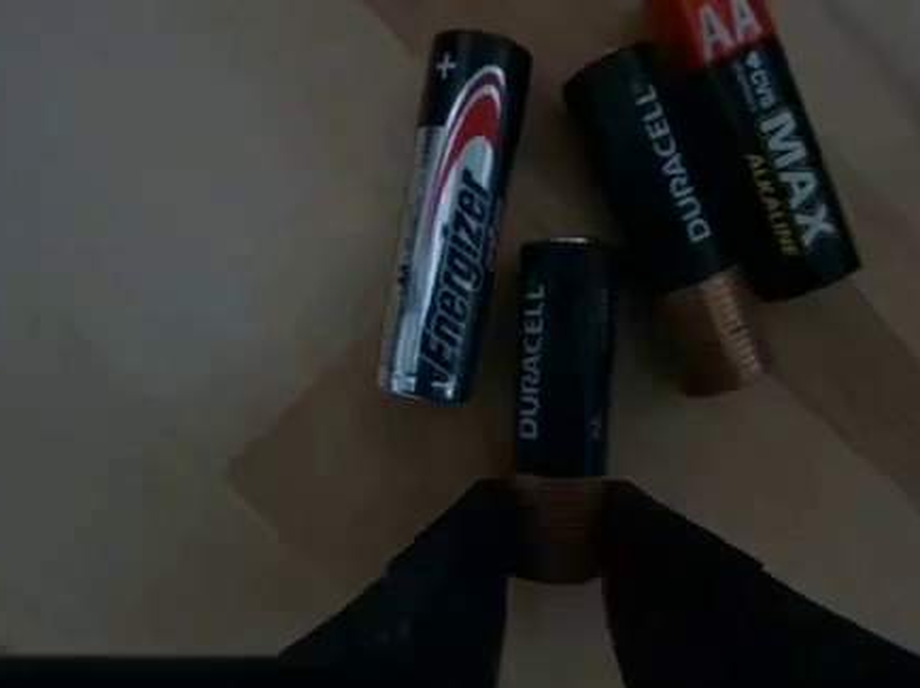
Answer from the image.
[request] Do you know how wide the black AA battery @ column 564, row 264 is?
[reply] Approximately 1.3 centimetres.
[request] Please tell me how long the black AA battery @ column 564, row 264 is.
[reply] About 3.3 centimetres.
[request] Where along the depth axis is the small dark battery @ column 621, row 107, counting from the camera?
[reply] Around 9.3 centimetres.
